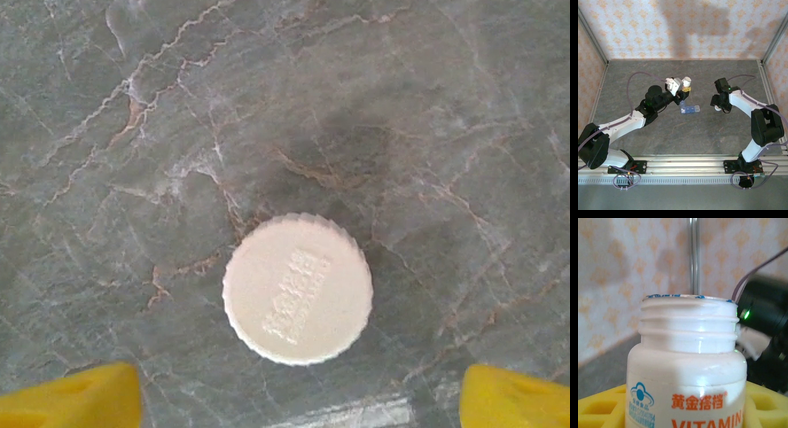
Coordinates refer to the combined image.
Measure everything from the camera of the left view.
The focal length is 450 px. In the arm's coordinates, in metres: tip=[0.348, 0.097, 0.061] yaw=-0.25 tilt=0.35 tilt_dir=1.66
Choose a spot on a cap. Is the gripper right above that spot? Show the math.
Cap: pixel (297, 289)
Spot straight below the gripper: (313, 333)
Gap right in the image ≈ -0.004 m
Gap up in the image ≈ 0.012 m
Image right, in the arm's axes = (cos(yaw), sin(yaw)) = (cos(-0.25), sin(-0.25)) = (0.969, -0.247)
Image up, in the arm's axes = (-sin(yaw), cos(yaw)) = (0.247, 0.969)
Move = gap right · image right + gap up · image up = -0.004 · (0.969, -0.247) + 0.012 · (0.247, 0.969) = (-0.001, 0.013) m
Target = tip + move = (0.348, 0.097) + (-0.001, 0.013) = (0.347, 0.110) m
Distance to move = √((-0.001)² + 0.013²) = 0.013 m
Lined up (within 0.02 m)? 0.013 < 0.02, so yes
